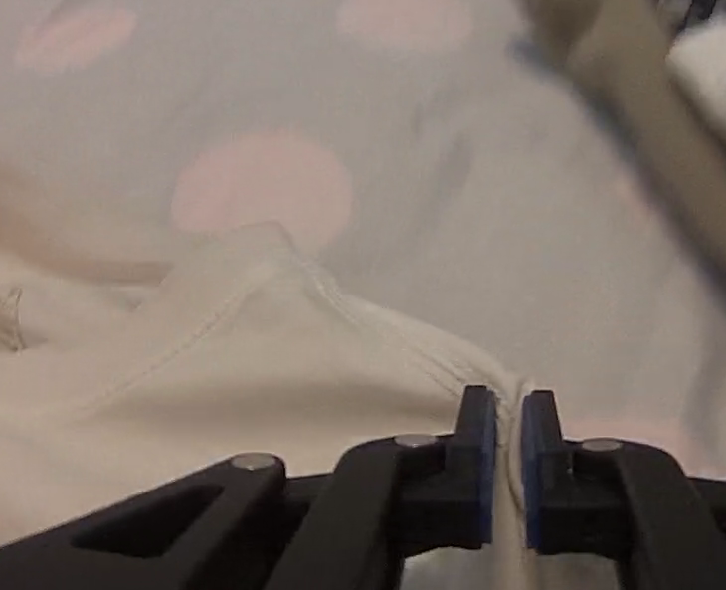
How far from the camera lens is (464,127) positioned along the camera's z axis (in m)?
0.324

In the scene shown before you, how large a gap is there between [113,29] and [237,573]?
378mm

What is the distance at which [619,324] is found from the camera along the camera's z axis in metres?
0.252

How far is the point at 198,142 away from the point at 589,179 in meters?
0.171

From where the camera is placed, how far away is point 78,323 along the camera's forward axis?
0.212 m

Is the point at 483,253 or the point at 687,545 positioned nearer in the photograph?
the point at 687,545

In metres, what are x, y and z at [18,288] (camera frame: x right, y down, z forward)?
(-0.113, 0.000, 0.224)

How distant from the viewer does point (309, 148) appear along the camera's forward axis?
1.036 ft

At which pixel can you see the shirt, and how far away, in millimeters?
[59,357], 203 millimeters

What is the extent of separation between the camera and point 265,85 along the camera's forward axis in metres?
0.345

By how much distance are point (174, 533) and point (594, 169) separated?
265 mm

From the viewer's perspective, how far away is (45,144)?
0.322 metres

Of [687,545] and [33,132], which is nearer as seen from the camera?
[687,545]

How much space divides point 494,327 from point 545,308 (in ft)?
0.067

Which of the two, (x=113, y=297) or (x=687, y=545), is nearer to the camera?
(x=687, y=545)

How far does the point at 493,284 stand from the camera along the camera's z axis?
26.6 cm

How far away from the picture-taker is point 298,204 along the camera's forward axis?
294 mm

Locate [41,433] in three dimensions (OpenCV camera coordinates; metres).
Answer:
(-0.089, 0.038, 0.189)
